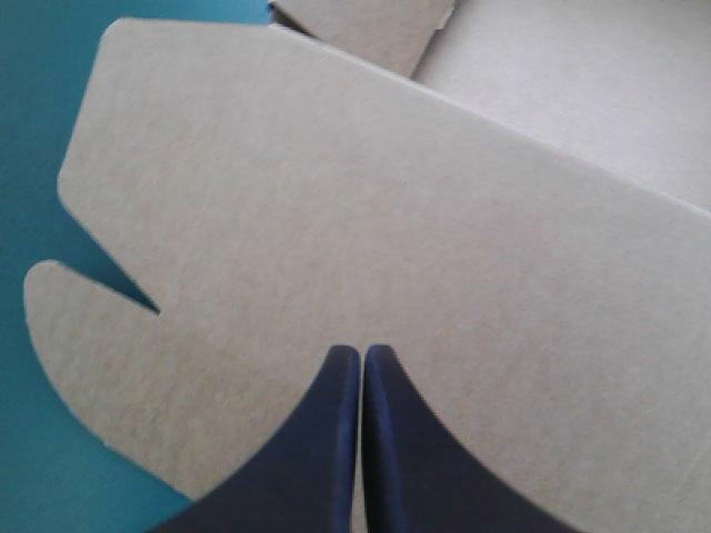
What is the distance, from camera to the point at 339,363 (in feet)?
0.354

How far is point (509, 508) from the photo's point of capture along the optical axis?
0.064 m

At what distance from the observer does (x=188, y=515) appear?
6.1 cm

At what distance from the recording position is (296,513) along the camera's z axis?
0.202 feet

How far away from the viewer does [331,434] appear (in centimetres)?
8.2

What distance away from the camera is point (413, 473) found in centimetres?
7.3

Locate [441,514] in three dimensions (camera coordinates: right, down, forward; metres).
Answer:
(0.010, 0.031, 0.062)

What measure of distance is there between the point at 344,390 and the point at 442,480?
2.9cm

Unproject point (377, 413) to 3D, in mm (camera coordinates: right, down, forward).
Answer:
(4, 29, 92)

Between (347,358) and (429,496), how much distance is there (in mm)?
46

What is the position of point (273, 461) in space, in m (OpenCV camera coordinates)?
(-0.011, 0.030, 0.075)

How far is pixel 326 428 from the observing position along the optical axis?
84mm

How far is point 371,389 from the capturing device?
100 millimetres

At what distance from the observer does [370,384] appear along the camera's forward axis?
0.334ft
